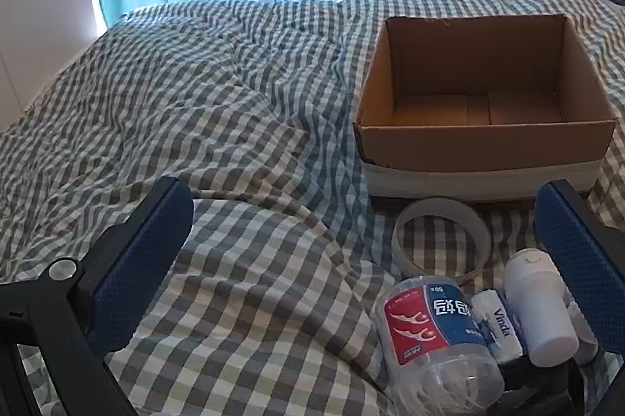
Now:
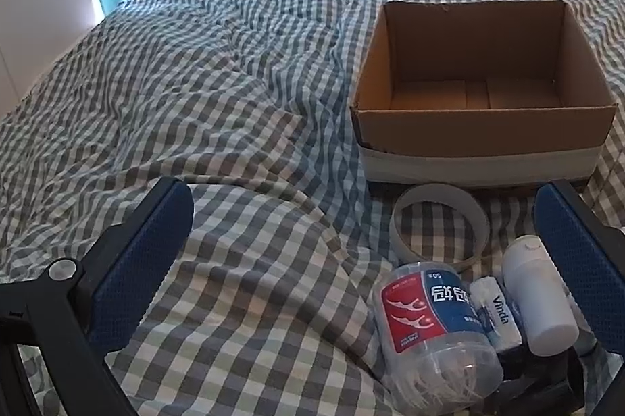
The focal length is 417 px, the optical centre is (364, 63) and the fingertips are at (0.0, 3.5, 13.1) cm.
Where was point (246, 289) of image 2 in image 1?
[251, 303]
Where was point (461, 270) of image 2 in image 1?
[462, 283]
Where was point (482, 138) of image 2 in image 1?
[483, 153]
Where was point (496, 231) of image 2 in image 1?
[498, 244]
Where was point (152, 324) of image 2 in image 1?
[158, 337]
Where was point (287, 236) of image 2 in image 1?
[291, 251]
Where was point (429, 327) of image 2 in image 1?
[431, 339]
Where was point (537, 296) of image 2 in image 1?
[538, 308]
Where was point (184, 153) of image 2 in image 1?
[188, 168]
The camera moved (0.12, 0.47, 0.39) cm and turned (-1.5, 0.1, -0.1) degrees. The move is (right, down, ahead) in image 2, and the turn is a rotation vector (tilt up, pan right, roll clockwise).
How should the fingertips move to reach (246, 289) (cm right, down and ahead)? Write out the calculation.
Match in image 1: (251, 303)
Lens distortion: too large to triangulate
Estimated depth ≈ 20.5 cm
Right of the camera ≈ -6.7 cm
Down from the camera ≈ 12.9 cm
From the fingertips = (right, down, depth) − fingertips = (-6.7, 12.9, 20.5) − (0.0, 3.5, 13.1) = (-6.7, 9.4, 7.4) cm
Is that point where the fingertips would close? no
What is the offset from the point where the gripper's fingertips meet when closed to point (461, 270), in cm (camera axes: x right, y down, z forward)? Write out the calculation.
Match in image 1: (462, 283)
Lens distortion: too large to triangulate
Estimated depth ≈ 28.9 cm
Right of the camera ≈ 7.5 cm
Down from the camera ≈ 16.1 cm
From the fingertips = (right, down, depth) − fingertips = (7.5, 16.1, 28.9) − (0.0, 3.5, 13.1) = (7.5, 12.6, 15.8) cm
Is that point where the fingertips would close? no
